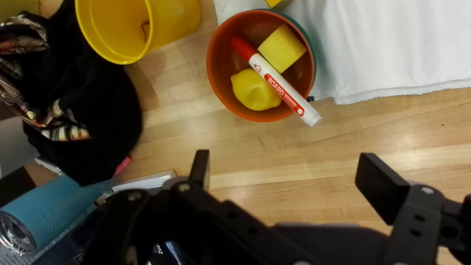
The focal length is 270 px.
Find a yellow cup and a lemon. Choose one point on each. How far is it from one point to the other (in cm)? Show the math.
Yellow cup: pixel (173, 22), depth ≈ 28.0 cm
Lemon: pixel (254, 90), depth ≈ 29.8 cm
Offset in the image plane ≈ 10.9 cm
Depth offset = 29.8 - 28.0 = 1.8 cm
Total distance = √(offset in the image plane² + depth offset²) = √(10.9² + 1.8²) = 11.0 cm
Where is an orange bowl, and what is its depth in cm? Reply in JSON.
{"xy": [220, 70], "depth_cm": 31.9}
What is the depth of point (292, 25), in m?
0.25
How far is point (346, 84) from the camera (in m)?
0.30
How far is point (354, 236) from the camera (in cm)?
9.0
